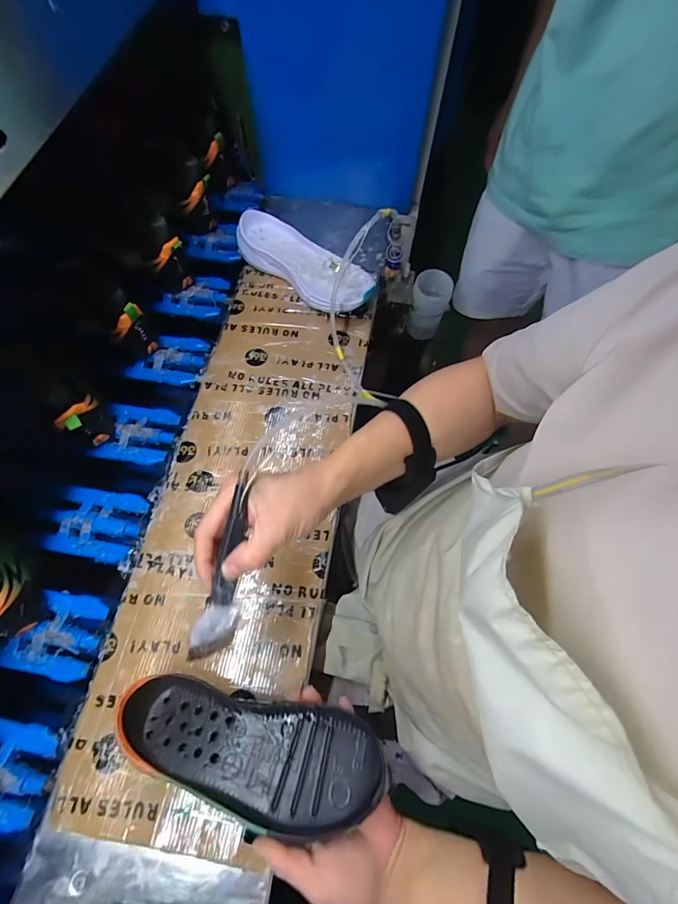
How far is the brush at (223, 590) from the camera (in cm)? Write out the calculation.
Opposite edges: (248, 475), (192, 660)
Real size parallel to the image plane: about 15.7 cm
Size in pixels = sqrt((248 - 192)^2 + (660 - 475)^2) = 193 px
Focal length: about 400 px
Depth = focal length * real size / size in pixels = 400 * 15.7 / 193 = 32.5 cm
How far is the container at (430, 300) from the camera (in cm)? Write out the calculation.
Opposite edges: (437, 269), (422, 340)
Real size parallel to the image plane: about 14.7 cm
Size in pixels = sqrt((437 - 422)^2 + (340 - 269)^2) = 73 px
Depth = focal length * real size / size in pixels = 400 * 14.7 / 73 = 80.5 cm
